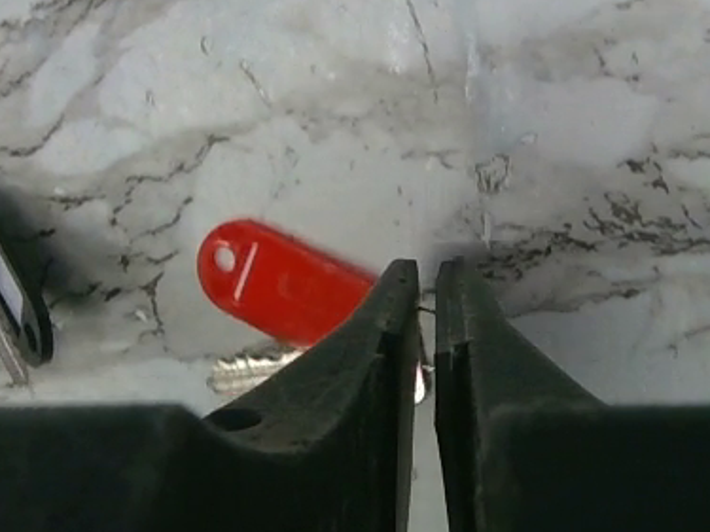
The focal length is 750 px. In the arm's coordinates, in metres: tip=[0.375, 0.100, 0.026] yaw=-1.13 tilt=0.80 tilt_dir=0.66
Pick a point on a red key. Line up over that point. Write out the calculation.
Red key: at (273, 283)
Where the gripper would land: (442, 263)
Offset right in the picture ~ -0.037 m
Offset up in the picture ~ -0.004 m
Picture right, in the arm's axes = (cos(yaw), sin(yaw)) = (cos(-1.13), sin(-1.13)) = (0.427, -0.904)
Picture up, in the arm's axes = (-sin(yaw), cos(yaw)) = (0.904, 0.427)
Move = offset right * picture right + offset up * picture up = -0.037 * (0.427, -0.904) + (-0.004) * (0.904, 0.427) = (-0.019, 0.032) m
New position = tip + move = (0.375, 0.100) + (-0.019, 0.032) = (0.356, 0.132) m
Length of the move = sqrt((-0.019)**2 + 0.032**2) = 0.037 m
Lined up already (within 0.02 m)? 0.037 >= 0.02, so no
